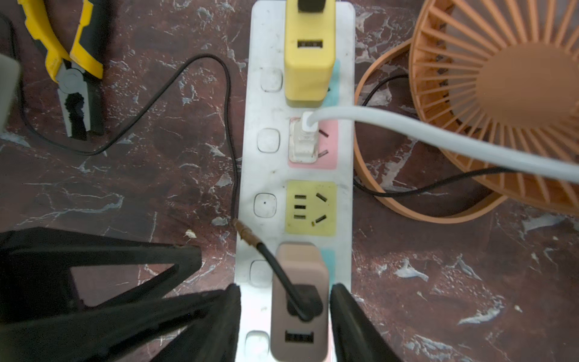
To push the white power strip near x=249, y=175 away from the orange fan near x=501, y=93, which side of the white power strip near x=249, y=175 does my hand go on, left or right, from the camera's view? right
Which of the brown USB adapter near x=299, y=272 or the white power strip near x=249, y=175 could the wrist camera touch with a shorter straight move? the brown USB adapter
Is pulling the brown USB adapter near x=299, y=272 to the left in the photo a way to move it away from the orange fan near x=501, y=93? yes
